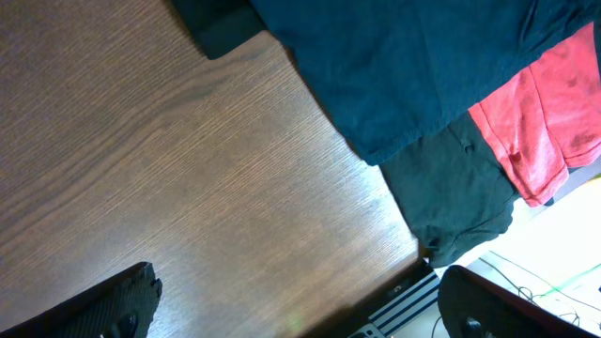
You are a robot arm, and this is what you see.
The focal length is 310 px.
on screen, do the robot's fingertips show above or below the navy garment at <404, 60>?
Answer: In the photo, the robot's fingertips are below the navy garment at <404, 60>.
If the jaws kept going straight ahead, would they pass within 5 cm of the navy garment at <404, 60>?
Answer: no
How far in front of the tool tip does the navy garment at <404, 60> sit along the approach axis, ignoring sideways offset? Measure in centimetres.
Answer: 20.3 cm forward.
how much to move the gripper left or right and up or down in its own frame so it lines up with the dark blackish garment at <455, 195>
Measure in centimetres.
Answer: Go 17.7 cm to the right and 9.9 cm down.
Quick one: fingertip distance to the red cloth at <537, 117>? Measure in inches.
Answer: Estimated at 13.6 in.
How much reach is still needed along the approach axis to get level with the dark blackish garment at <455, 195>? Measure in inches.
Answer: Estimated 9.0 in.
